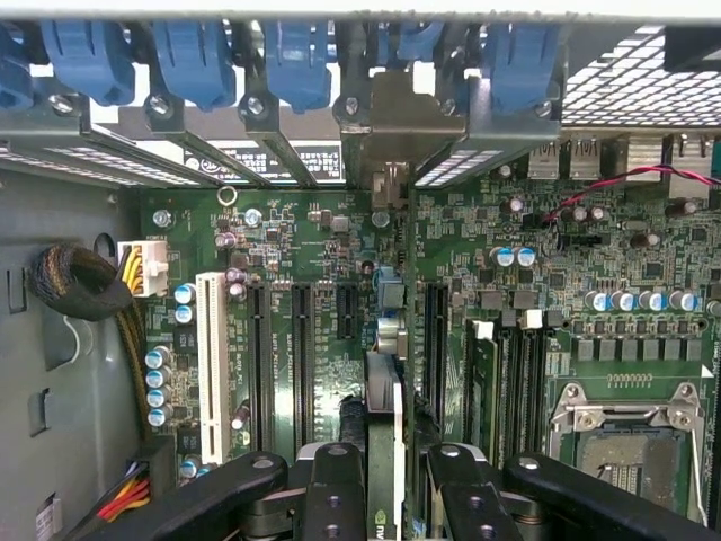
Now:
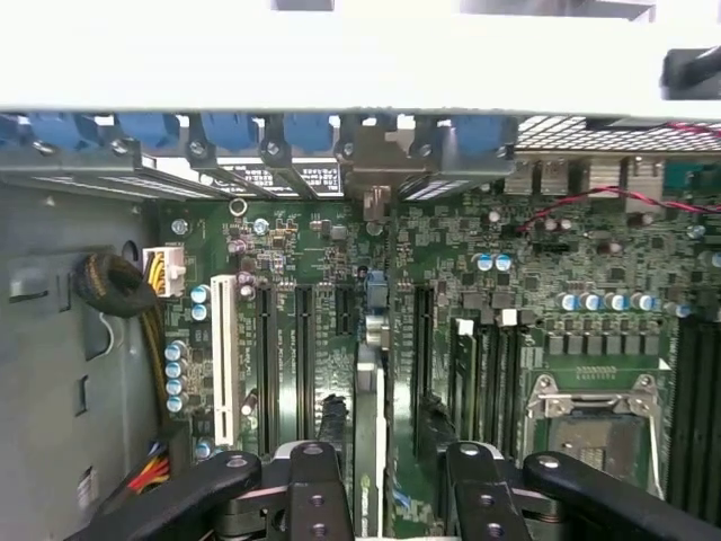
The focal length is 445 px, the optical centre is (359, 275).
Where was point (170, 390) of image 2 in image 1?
[152, 402]
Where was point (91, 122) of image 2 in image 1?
[20, 69]
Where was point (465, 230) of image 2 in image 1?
[483, 221]
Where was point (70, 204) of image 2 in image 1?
[25, 187]
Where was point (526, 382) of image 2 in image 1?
[551, 392]
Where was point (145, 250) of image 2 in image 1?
[121, 244]
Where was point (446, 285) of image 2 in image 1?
[461, 283]
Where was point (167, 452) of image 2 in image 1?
[147, 472]
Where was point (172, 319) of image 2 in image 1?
[154, 322]
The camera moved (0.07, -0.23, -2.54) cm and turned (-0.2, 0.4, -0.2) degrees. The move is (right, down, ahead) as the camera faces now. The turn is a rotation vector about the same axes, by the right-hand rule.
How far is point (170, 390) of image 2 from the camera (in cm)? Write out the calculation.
Match in image 1: (152, 402)
Lens distortion: small
With the camera's turn undone = (152, 402) rotated by (0.2, -0.4, 0.2) degrees = (148, 400)
Disparity in x = 148 - 170 = -22 px
Pixels from centre = 148 - 359 = -211 px
Depth = (focal length · move right - pixels from centre · move ahead) / disparity = (445 · 0.07 - (-211) · (-2.54)) / (-22) = (31.15 - 535.94) / (-22) = -504.79 / (-22) = 22.9 cm
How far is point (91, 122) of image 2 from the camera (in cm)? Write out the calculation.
Match in image 1: (20, 69)
Lens distortion: small
With the camera's turn undone = (20, 69) rotated by (0.2, -0.4, 0.2) degrees = (15, 65)
Disparity in x = 15 - 91 = -76 px
Pixels from centre = 15 - 359 = -344 px
Depth = (focal length · move right - pixels from centre · move ahead) / disparity = (445 · 0.07 - (-344) · (-2.54)) / (-76) = (31.15 - 873.76) / (-76) = -842.61 / (-76) = 11.1 cm
